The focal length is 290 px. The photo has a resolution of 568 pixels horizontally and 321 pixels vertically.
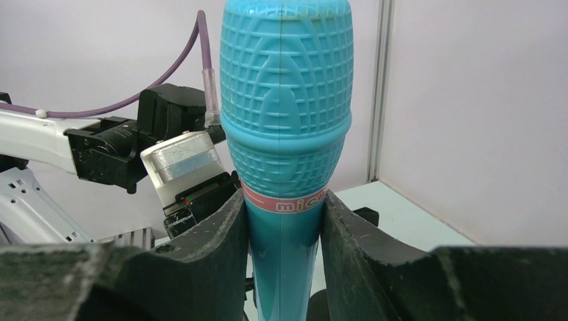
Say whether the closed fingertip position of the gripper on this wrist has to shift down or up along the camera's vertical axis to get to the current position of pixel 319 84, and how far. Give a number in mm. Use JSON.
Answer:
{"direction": "up", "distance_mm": 38}

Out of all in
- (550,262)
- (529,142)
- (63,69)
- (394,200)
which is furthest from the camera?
(394,200)

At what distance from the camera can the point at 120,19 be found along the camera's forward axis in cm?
59.4

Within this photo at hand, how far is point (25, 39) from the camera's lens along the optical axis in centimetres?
55.2

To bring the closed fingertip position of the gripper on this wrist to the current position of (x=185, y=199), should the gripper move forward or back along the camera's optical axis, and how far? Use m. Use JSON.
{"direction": "forward", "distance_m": 0.092}

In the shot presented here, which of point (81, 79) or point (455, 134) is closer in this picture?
point (81, 79)

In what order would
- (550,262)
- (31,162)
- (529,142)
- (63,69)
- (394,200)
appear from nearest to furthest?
(550,262), (529,142), (63,69), (31,162), (394,200)

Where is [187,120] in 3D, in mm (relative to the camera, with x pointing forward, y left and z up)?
(274, 94, 40)

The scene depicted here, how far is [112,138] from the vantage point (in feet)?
1.017

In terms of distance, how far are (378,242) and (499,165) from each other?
68.9 cm

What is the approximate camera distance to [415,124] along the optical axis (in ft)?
2.653

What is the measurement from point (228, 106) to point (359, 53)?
844mm

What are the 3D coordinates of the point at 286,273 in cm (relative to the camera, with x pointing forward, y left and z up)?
(12.6, 0.0, -4.9)

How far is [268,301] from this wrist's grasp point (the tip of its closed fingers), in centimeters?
5.3

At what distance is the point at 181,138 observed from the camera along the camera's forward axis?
0.207 m

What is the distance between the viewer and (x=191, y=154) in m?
0.210

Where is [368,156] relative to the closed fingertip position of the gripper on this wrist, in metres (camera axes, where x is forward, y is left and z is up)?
(0.852, -0.286, 0.037)

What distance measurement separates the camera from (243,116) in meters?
0.083

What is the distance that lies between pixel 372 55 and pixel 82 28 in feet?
2.382

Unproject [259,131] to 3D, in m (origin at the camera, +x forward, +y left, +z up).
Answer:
(0.084, 0.008, 0.009)

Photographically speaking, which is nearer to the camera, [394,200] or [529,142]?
[529,142]

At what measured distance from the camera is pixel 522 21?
0.530 meters

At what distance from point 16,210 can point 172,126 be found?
1.005 feet

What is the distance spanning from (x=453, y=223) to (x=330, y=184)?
1.256 ft

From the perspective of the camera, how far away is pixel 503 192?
61.6cm

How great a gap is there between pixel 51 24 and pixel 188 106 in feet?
1.692

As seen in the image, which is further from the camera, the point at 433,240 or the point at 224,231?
the point at 433,240
